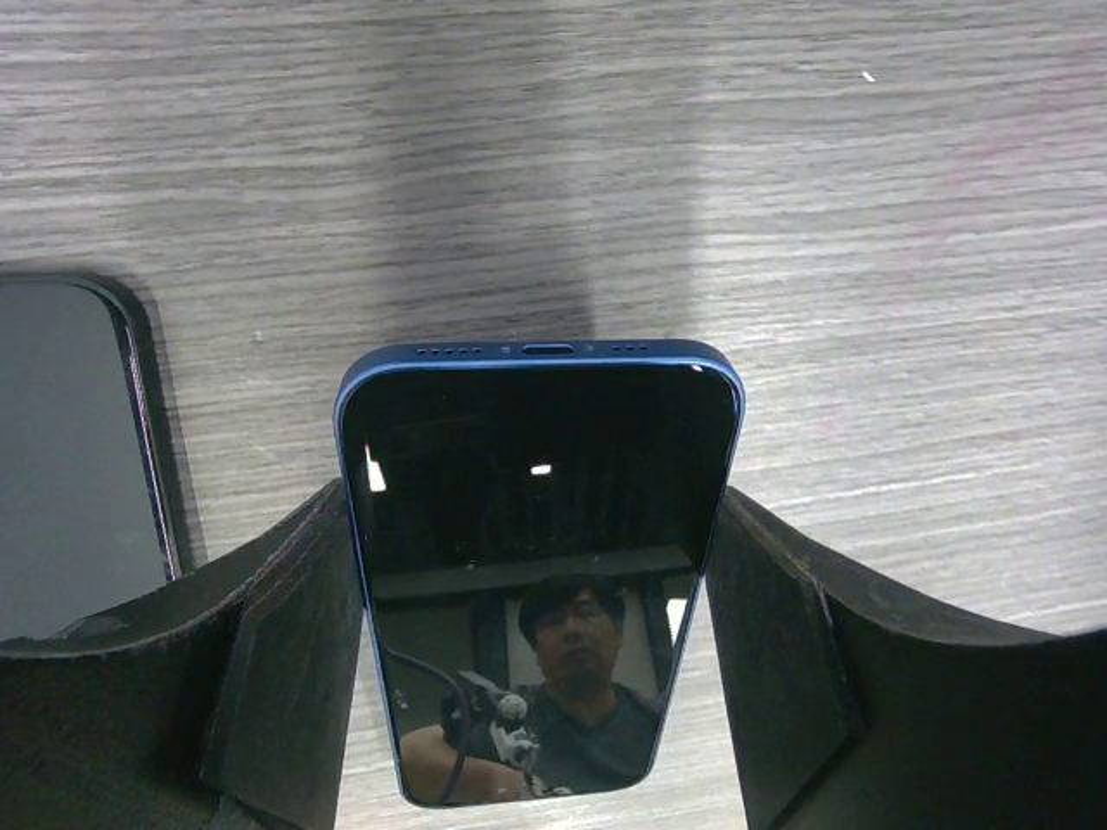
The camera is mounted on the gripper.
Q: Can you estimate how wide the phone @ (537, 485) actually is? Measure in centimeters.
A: 6.8 centimetres.
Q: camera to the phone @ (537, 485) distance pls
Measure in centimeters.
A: 12.4 centimetres.
